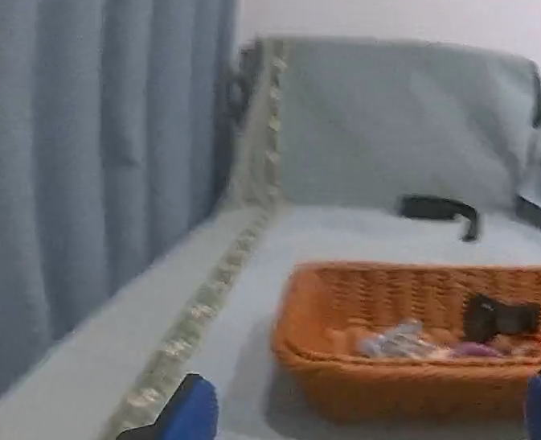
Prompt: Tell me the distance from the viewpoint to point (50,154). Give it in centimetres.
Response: 61.3 cm from the camera.

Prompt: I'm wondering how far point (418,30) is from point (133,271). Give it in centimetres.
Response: Looks like 105.8 cm.

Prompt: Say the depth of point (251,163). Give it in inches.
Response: The depth is 49.6 in.

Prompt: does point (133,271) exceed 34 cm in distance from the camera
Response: yes

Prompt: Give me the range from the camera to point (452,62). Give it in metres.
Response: I'd estimate 1.210 m.

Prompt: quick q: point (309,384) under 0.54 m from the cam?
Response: yes

